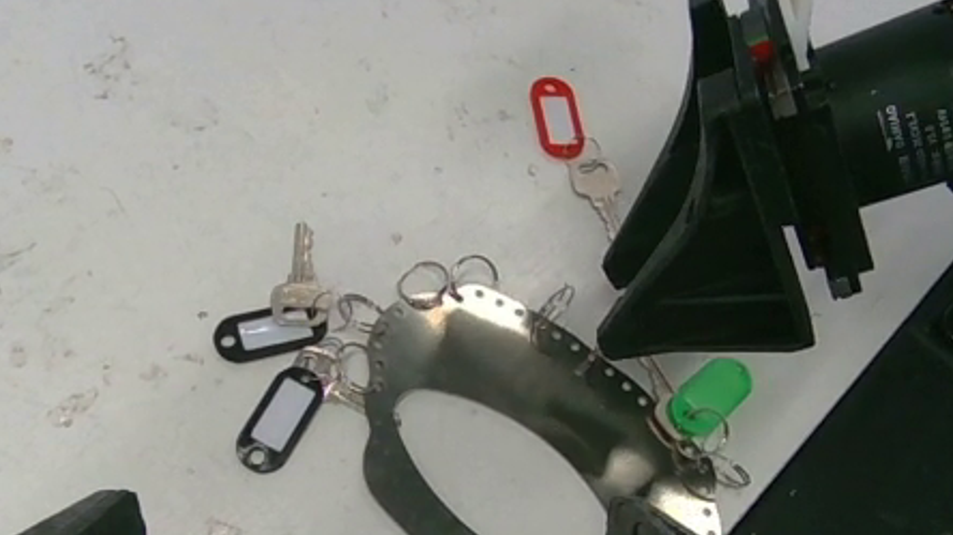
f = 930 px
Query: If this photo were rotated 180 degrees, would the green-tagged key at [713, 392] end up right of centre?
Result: No
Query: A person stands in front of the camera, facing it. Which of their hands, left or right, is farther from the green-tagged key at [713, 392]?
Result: Right
